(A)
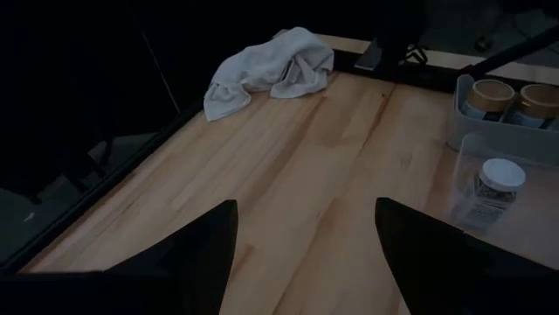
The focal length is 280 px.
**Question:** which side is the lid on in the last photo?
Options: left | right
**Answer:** right

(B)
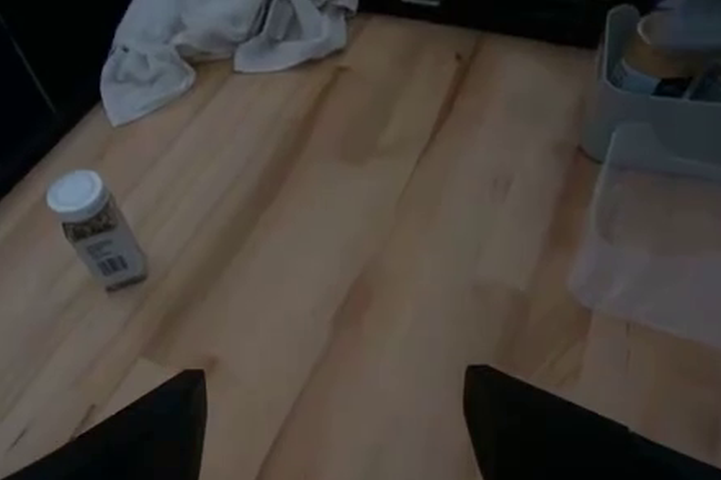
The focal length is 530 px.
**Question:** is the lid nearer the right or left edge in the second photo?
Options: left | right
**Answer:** left

